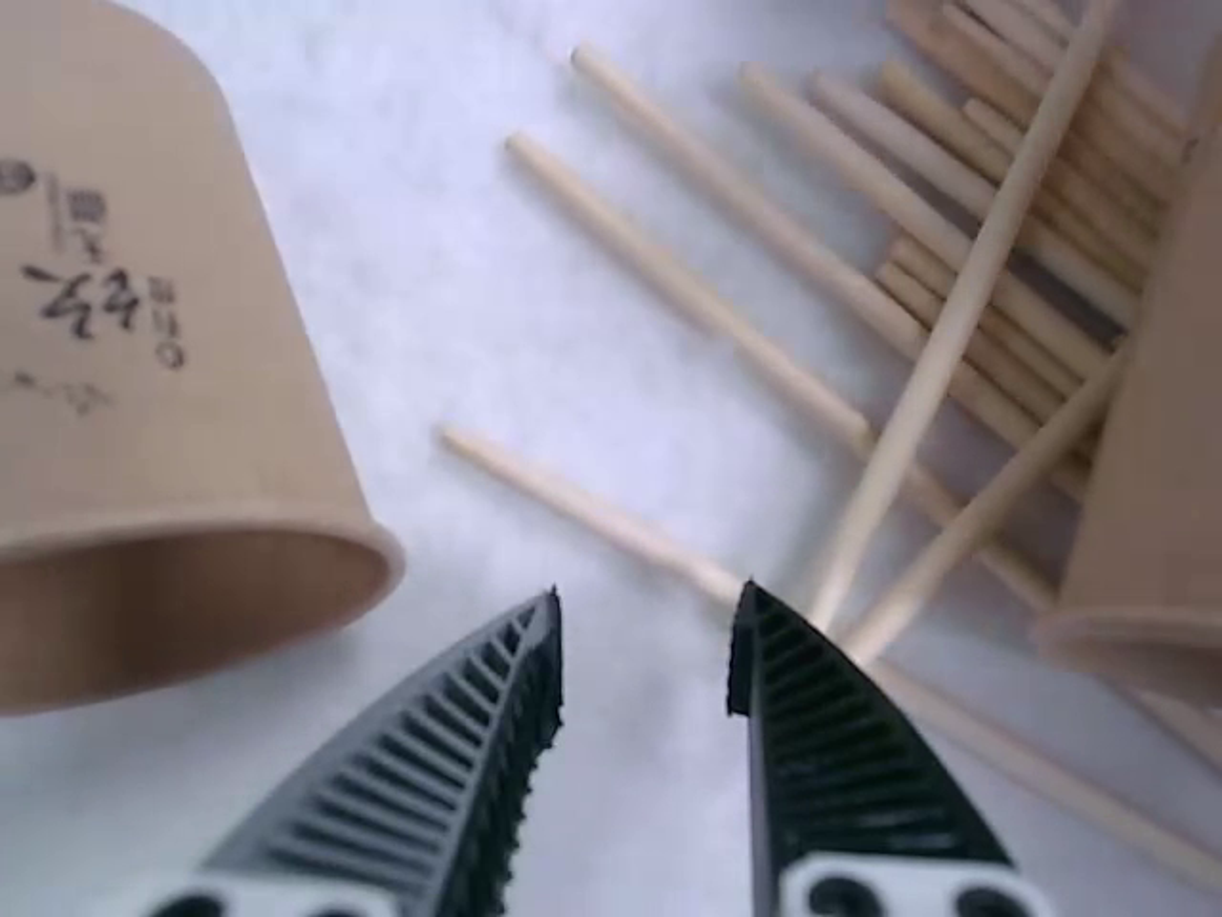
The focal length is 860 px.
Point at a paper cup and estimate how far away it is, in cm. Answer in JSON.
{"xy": [235, 514], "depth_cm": 8.6}
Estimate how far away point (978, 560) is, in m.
0.141
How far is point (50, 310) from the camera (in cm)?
8.7
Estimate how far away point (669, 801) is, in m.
0.138
